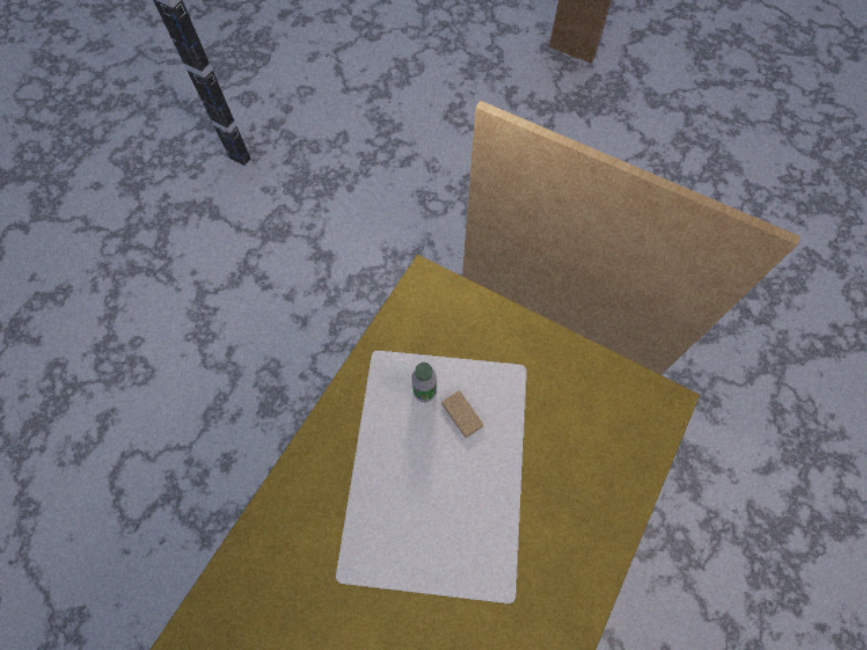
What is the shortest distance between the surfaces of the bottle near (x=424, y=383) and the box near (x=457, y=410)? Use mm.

18

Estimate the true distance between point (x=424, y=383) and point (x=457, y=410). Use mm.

98

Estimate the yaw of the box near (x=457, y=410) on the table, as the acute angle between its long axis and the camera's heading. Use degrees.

33

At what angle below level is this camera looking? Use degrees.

66

